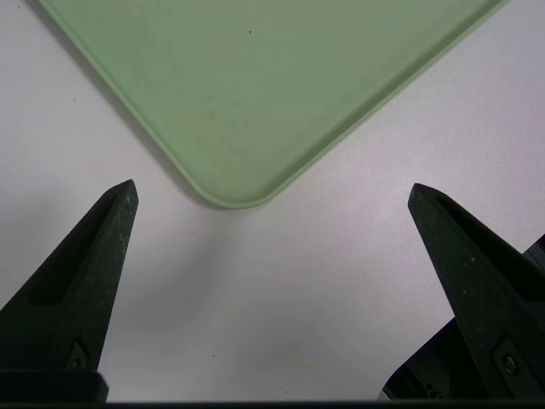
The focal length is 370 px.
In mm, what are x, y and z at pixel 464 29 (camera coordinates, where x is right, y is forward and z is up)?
(129, 256, 118)

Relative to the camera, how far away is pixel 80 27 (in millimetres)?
212

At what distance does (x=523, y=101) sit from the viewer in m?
0.264

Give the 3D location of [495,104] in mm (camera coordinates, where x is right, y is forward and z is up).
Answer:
(151, 260, 68)

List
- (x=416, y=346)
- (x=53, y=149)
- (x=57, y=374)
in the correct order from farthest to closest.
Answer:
(x=416, y=346) → (x=53, y=149) → (x=57, y=374)

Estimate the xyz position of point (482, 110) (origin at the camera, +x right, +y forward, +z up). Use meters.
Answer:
(0.142, 0.258, 0.064)

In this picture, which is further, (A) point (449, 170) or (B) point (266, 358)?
(A) point (449, 170)

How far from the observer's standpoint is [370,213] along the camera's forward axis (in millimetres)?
244

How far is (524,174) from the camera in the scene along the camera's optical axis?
26.3 cm

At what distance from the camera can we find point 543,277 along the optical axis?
8.5 centimetres

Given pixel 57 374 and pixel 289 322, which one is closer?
pixel 57 374

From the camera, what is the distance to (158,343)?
21.9cm

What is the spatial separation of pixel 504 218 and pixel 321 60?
16.4 cm

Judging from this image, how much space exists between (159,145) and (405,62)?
0.552 feet

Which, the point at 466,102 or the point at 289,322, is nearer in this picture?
the point at 289,322

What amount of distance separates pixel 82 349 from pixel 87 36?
0.203 meters

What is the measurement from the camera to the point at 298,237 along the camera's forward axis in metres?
0.235

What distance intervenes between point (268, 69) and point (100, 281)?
0.597 feet

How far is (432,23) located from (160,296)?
0.251m

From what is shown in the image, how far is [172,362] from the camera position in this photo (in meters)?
0.220

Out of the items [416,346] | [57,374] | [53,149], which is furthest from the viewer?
[416,346]

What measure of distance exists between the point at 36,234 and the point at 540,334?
23.5cm

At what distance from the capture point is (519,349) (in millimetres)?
78
